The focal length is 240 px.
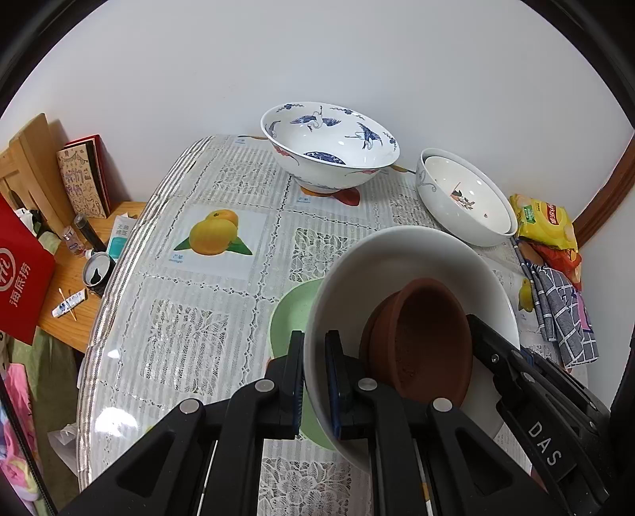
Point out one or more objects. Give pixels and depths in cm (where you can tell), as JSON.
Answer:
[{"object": "red bag", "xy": [20, 270]}, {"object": "fruit-print tablecloth", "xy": [198, 278], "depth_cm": 22.6}, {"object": "green plate", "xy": [293, 313], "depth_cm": 20.3}, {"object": "low wooden side table", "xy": [71, 274]}, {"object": "checked cloth", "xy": [563, 305]}, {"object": "brown clay bowl", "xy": [424, 337], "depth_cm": 12.3}]

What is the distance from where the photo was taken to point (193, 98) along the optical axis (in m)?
0.298

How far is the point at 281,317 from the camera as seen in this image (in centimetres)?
19.0

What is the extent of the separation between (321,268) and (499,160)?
1.438 ft

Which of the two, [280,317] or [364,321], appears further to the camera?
[280,317]

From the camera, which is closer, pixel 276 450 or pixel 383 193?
pixel 276 450

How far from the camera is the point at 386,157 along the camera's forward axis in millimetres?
280

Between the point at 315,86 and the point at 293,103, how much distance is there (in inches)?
2.13

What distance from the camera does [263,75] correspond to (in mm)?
277

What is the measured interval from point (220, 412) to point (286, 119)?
0.354 m

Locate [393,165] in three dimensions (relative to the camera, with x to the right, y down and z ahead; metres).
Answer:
(0.144, -0.201, 0.395)

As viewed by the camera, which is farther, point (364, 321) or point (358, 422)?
point (364, 321)

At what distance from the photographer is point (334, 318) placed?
0.112 meters

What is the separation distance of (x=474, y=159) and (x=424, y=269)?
0.404 meters

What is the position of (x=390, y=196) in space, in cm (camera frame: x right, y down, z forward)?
(11.7, -12.3, 34.7)

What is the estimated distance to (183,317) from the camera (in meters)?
0.204

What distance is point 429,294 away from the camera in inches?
4.48

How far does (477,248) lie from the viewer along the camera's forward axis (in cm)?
33.0
